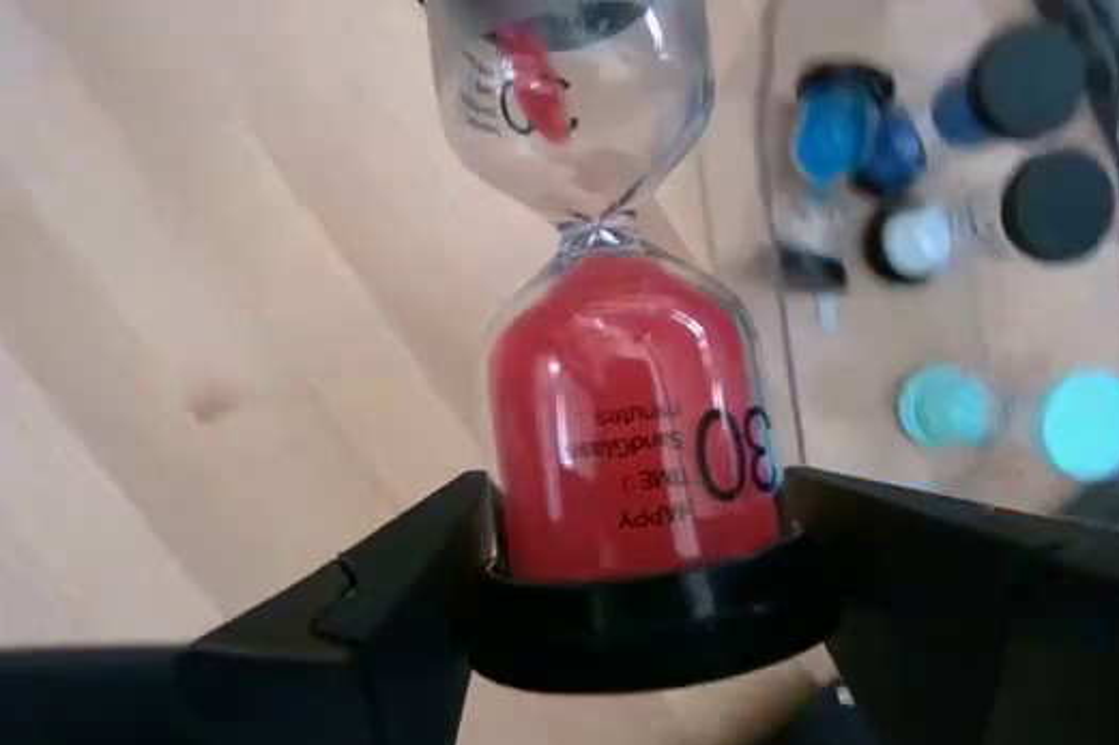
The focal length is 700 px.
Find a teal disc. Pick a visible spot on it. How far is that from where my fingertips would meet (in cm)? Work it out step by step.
Where the fingertips would meet: pixel (647, 504), depth ≈ 10.9 cm
Teal disc: pixel (1087, 419), depth ≈ 27.9 cm
Forward = object depth - fingertip depth = 27.9 - 10.9 = 17.0 cm
Right of the fingertips ≈ 19.5 cm
Down from the fingertips ≈ -0.5 cm
Straight-line distance = sqrt(forward^2 + right^2 + down^2) = sqrt(17.0^2 + 19.5^2 + (-0.5)^2) = 25.9 cm
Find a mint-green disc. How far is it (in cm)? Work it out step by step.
Pixel: (943, 404)
Opposite edges: (946, 363), (946, 447)
Apparent size = 447 - 363 = 84 px
Real size ≈ 4.6 cm
Depth = focal length * real size / apparent size = 700 * 4.6 / 84 = 38.3 cm
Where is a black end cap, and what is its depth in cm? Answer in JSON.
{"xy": [645, 632], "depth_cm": 7.4}
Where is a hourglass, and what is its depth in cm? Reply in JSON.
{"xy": [615, 430], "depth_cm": 7.9}
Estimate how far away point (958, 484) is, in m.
0.380
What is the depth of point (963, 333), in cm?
37.8
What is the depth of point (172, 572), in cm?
31.7
